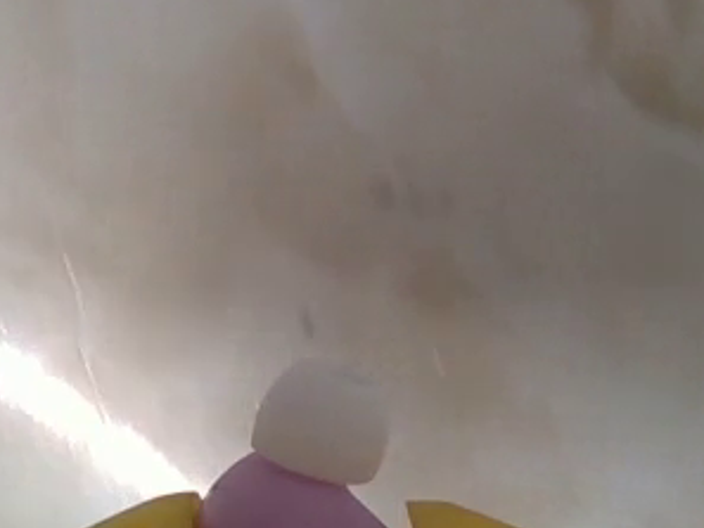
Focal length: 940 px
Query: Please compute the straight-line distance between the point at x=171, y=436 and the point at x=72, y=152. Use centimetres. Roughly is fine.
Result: About 4 cm, straight-line.
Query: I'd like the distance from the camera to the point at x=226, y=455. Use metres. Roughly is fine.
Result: It's roughly 0.13 m from the lens.
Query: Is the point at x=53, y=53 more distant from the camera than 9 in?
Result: No.
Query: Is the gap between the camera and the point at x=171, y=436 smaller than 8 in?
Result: Yes.
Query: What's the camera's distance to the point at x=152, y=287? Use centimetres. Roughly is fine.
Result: The point at x=152, y=287 sits about 12 cm away.
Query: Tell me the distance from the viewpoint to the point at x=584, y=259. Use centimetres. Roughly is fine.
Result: Maybe 12 cm.
